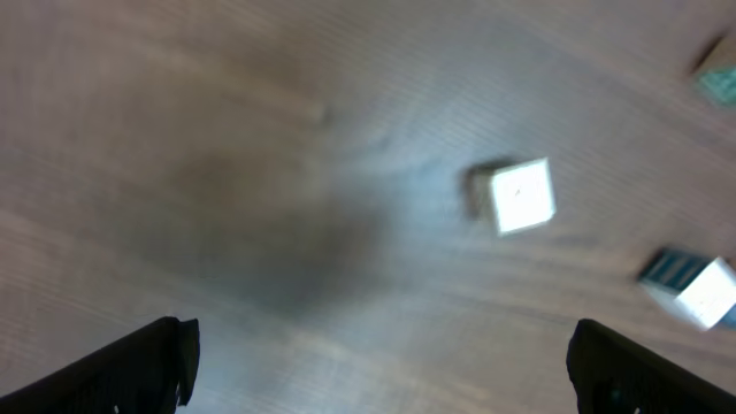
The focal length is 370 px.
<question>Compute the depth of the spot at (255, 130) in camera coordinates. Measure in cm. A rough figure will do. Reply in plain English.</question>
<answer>The spot at (255, 130) is at a depth of 21 centimetres.</answer>
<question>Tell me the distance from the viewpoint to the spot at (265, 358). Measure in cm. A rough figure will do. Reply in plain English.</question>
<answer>The z-distance from the camera to the spot at (265, 358) is 22 centimetres.</answer>
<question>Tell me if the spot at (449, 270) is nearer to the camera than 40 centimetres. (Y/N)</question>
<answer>Y.</answer>
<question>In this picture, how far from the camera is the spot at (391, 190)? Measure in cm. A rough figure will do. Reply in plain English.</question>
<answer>The camera is separated from the spot at (391, 190) by 22 centimetres.</answer>
